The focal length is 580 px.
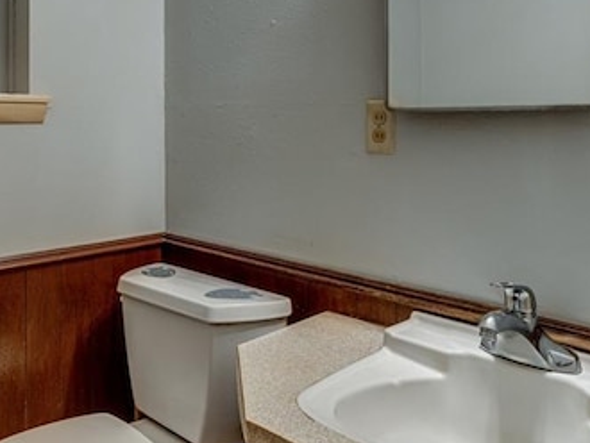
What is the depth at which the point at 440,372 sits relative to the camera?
1021 millimetres

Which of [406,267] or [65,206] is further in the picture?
[65,206]

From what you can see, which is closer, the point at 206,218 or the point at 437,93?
the point at 437,93

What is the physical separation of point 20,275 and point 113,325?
32cm

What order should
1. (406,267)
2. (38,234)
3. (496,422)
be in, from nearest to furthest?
(496,422)
(406,267)
(38,234)

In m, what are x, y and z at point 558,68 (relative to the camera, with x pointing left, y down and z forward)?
(-0.43, -0.25, 0.97)

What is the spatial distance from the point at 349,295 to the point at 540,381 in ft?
1.39

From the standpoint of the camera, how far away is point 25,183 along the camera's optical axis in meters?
1.40

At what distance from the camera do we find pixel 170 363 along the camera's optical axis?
1.35m

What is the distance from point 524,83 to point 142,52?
105cm

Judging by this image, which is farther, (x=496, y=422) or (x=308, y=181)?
(x=308, y=181)

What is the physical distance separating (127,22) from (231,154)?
0.50m

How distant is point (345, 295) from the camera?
1278 mm

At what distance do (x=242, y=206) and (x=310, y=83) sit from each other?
14.8 inches

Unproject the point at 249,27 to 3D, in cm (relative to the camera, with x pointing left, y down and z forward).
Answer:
(12, -49, 141)

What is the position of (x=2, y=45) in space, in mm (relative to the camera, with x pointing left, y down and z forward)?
(765, -458, 1400)

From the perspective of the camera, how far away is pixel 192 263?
5.32ft

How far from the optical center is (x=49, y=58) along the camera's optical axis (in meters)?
1.39

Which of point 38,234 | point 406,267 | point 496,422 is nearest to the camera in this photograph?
point 496,422

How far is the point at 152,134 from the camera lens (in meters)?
1.65

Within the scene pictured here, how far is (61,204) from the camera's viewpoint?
1.47 meters

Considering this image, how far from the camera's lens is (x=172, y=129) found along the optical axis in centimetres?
165

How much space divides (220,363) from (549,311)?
0.65 m
